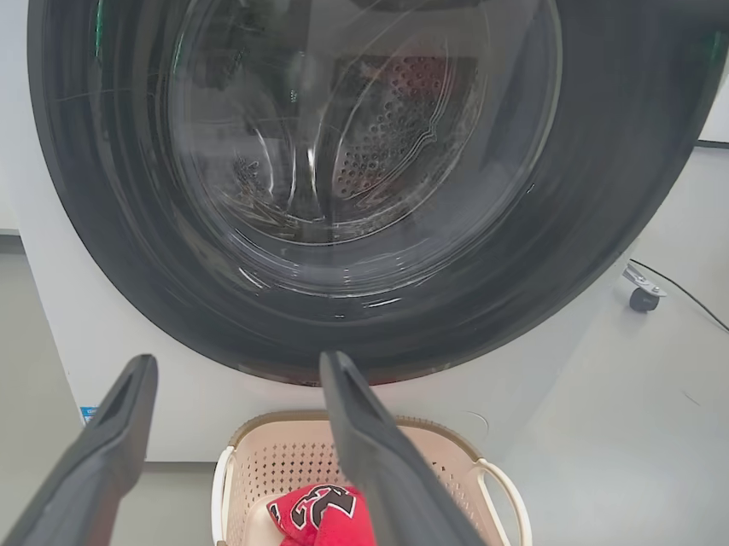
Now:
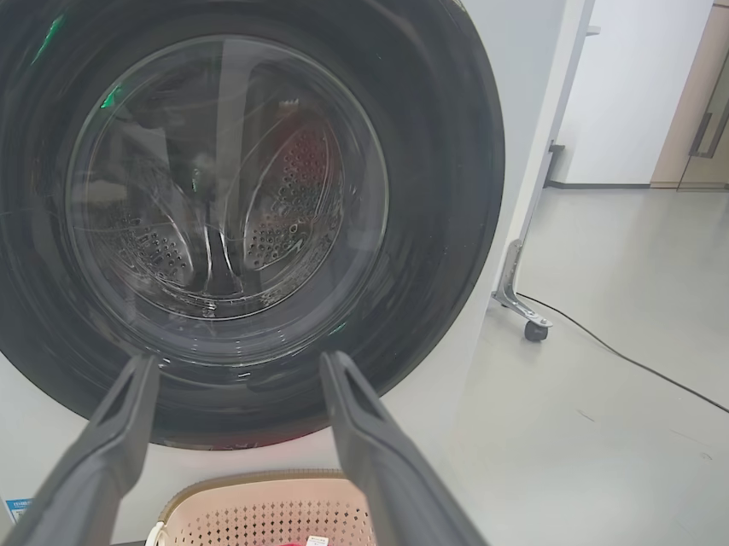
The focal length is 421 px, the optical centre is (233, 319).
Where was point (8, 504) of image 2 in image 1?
[82, 410]
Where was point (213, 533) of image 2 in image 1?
[278, 465]
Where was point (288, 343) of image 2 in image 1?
[391, 275]
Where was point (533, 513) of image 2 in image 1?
[615, 492]
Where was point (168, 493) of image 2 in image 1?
[240, 419]
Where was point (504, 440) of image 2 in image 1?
[592, 413]
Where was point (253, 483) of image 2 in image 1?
[327, 421]
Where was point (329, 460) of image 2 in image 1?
[411, 408]
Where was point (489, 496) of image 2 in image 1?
[569, 469]
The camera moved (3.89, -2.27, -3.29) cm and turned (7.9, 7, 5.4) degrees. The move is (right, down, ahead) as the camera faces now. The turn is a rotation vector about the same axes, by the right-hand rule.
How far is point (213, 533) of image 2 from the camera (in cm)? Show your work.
Same point in image 1: (278, 465)
Lens distortion: small
Corrected for the turn = (278, 465) rotated by (-7.9, -7, -5.4) degrees = (245, 529)
Parallax in x = 245 - 213 = 32 px
Pixels from centre = 245 - 233 = 12 px
Depth = (focal length * move right - pixels from centre * move ahead) / parallax = (421 * 3.89 - 12 * (-3.29)) / 32 = (1637.69 - (-39.48)) / 32 = 1677.17 / 32 = 52.4 cm
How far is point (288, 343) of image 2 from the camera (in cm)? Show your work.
Same point in image 1: (391, 275)
Lens distortion: small
Corrected for the turn = (391, 275) rotated by (-7.9, -7, -5.4) degrees = (332, 322)
Parallax in x = 332 - 288 = 44 px
Pixels from centre = 332 - 233 = 99 px
Depth = (focal length * move right - pixels from centre * move ahead) / parallax = (421 * 3.89 - 99 * (-3.29)) / 44 = (1637.69 - (-325.71)) / 44 = 1963.4 / 44 = 44.6 cm
